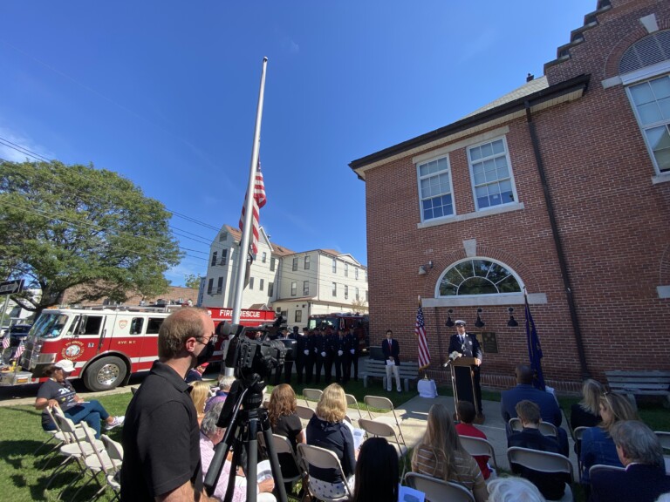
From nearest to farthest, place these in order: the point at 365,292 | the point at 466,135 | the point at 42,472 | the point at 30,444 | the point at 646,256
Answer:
the point at 42,472, the point at 30,444, the point at 646,256, the point at 466,135, the point at 365,292

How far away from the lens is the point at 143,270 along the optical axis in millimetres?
21516

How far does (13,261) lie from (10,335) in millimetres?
5008

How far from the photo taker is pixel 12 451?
4988 mm

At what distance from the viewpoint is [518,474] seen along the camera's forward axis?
301 centimetres

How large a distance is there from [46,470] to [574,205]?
13.1m

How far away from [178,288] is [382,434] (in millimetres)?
48194

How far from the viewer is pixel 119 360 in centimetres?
1018

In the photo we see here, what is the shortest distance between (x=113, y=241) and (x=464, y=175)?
887 inches

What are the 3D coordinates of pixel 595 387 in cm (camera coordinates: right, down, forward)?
(336, 176, 376)

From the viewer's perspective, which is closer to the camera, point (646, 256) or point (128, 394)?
point (646, 256)

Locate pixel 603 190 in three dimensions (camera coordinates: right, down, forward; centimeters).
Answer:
(772, -175, 838)

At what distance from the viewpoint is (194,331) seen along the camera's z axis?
1.71 meters

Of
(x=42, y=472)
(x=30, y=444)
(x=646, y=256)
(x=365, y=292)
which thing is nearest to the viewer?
(x=42, y=472)

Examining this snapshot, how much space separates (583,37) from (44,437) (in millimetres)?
18179

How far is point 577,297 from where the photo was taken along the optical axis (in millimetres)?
8164

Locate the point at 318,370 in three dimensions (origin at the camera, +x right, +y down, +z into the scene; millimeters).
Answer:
(-561, 4168, 10109)

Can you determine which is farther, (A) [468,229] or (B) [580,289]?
(A) [468,229]

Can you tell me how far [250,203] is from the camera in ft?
24.2

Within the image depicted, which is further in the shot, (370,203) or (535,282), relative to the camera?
(370,203)

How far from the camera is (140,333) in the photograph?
10.9m

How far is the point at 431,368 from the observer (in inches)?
382

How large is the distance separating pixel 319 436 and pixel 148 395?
7.44ft
